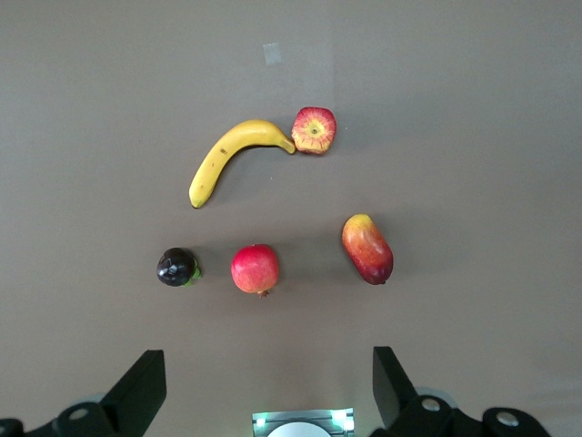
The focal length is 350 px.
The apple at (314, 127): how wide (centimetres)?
It's about 6.1 centimetres across.
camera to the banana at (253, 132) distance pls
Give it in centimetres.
The banana at (253, 132) sits about 52.7 centimetres away.
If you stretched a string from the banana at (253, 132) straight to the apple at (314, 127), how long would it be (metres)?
About 0.093 metres.
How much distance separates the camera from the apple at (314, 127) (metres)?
0.500 metres or so.
